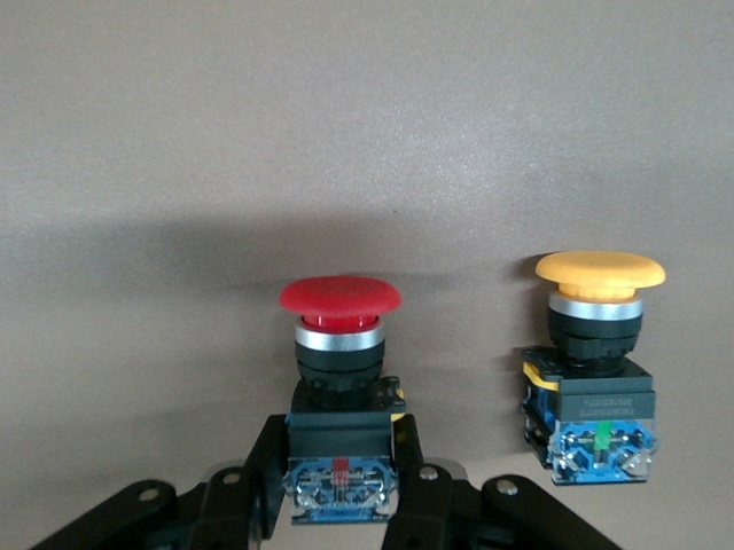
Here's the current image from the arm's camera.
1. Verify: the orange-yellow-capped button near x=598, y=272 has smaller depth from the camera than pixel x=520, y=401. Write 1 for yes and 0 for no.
1
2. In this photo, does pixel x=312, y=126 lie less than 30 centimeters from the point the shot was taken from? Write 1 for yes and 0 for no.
1
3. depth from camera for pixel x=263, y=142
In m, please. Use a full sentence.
From where the picture was taken, pixel x=263, y=142 is about 0.157 meters away.
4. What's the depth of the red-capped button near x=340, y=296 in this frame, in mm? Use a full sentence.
The distance from the camera to the red-capped button near x=340, y=296 is 137 millimeters.
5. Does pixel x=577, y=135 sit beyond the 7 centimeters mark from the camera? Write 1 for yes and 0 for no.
1
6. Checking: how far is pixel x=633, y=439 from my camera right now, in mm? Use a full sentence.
Pixel x=633, y=439 is at a depth of 147 millimeters.
